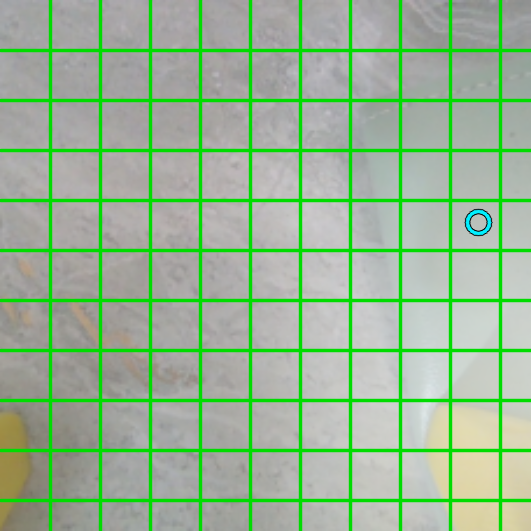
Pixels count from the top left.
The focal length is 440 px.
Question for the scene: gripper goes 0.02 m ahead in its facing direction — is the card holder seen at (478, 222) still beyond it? Nope
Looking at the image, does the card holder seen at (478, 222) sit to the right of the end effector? Yep
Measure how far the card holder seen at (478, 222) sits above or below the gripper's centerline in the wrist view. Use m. Up by 0.044 m
